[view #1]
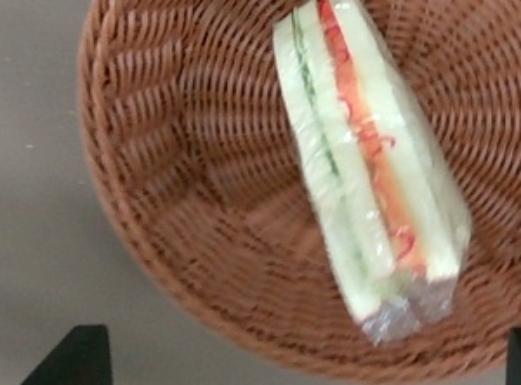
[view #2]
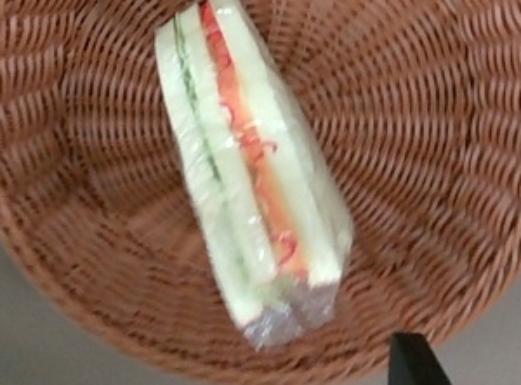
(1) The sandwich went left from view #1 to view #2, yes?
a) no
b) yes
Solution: b) yes
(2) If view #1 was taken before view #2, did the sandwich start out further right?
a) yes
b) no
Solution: a) yes
